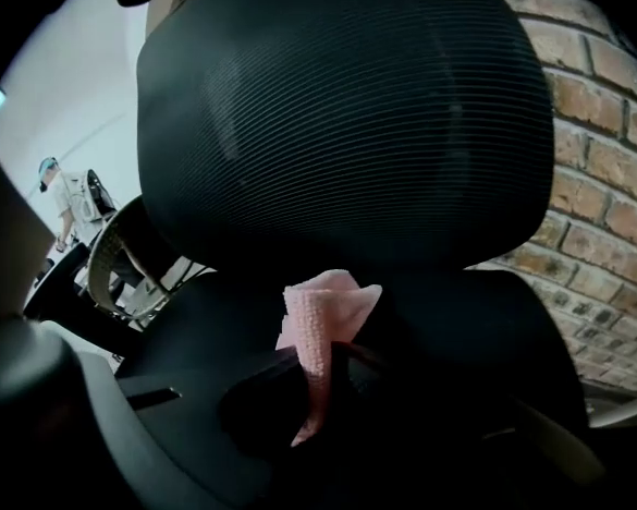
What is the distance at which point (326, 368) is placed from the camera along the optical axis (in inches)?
3.36

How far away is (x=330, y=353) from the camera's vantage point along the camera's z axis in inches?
3.50

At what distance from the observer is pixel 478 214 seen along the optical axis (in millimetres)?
77

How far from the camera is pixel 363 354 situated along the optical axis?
7.7 centimetres

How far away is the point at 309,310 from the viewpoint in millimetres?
91

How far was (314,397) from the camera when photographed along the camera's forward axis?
86 mm

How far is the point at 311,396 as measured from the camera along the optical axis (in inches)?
3.39

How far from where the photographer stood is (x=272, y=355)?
83 millimetres
